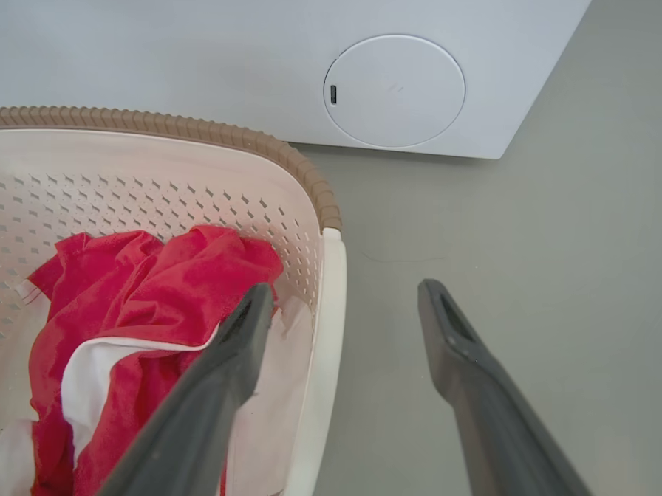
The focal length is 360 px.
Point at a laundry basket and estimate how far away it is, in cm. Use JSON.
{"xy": [87, 119], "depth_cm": 21.2}
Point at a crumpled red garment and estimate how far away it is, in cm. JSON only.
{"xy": [162, 288], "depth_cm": 20.9}
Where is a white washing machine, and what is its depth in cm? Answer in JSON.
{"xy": [162, 39], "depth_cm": 29.6}
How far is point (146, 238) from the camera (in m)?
0.260
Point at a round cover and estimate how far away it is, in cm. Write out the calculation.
Location: (393, 91)
Endpoints: (325, 91), (465, 91)
Size in pixels = 465 - 325 = 140 px
True size ≈ 12.2 cm
Depth = focal length · true size / size in pixels = 360 · 12.2 / 140 = 31.4 cm
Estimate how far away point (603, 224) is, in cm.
35.5
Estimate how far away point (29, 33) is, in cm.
30.2
